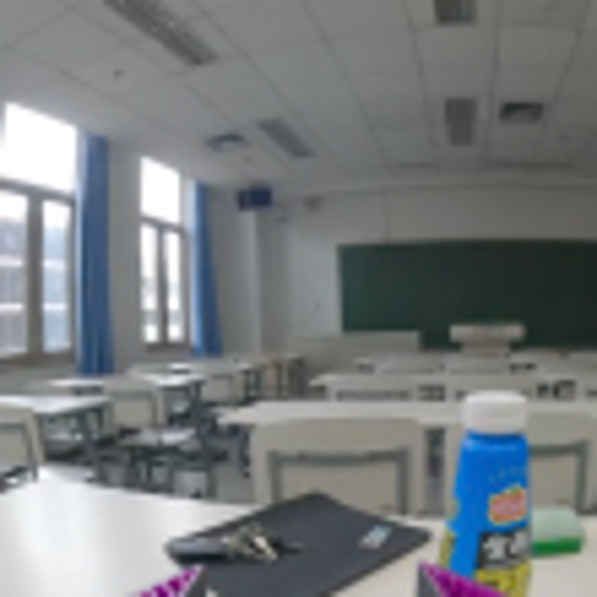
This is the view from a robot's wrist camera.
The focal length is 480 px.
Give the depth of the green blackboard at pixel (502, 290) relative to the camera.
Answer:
The depth is 5.67 metres.
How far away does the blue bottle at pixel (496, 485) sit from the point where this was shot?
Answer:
Looks like 0.25 metres.
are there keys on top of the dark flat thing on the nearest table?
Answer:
yes, there are
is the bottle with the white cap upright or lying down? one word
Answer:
upright
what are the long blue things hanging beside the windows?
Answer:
curtains
